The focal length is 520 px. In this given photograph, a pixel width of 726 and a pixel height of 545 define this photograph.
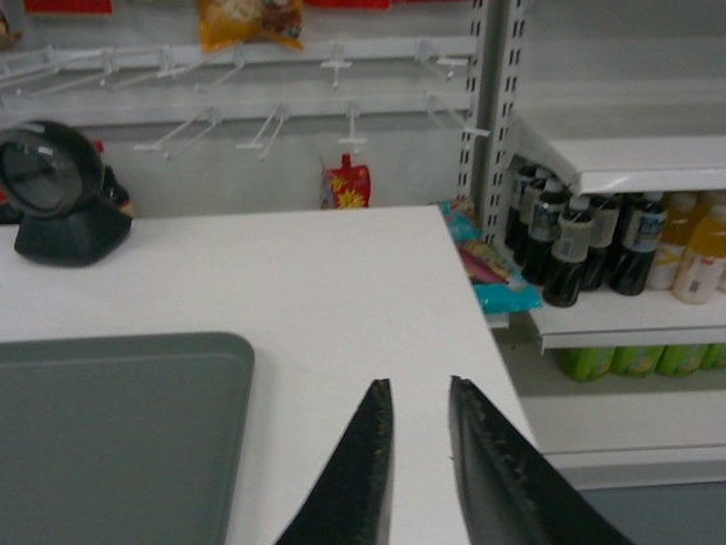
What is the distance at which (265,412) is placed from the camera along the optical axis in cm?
35.2

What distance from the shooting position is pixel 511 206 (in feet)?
3.575

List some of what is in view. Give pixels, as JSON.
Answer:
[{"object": "shelf", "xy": [644, 162]}]

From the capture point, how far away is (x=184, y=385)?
1.207 feet

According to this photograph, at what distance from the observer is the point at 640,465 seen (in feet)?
3.269

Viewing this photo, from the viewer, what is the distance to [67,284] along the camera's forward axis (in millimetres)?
495

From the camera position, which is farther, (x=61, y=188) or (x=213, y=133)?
(x=213, y=133)

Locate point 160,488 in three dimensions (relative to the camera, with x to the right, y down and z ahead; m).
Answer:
(-0.119, 0.127, 0.300)

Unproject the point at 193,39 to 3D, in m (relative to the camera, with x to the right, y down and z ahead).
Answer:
(-0.294, -0.405, 0.901)

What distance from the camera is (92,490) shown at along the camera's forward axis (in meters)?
0.301

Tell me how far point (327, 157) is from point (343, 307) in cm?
64.0

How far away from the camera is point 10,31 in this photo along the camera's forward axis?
0.845m

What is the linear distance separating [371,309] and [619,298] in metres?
0.696

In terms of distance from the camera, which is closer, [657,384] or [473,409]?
[473,409]

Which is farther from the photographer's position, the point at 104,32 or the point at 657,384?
the point at 657,384

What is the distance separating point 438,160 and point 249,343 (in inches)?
30.52

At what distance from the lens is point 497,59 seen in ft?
3.205

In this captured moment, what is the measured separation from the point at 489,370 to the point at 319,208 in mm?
757
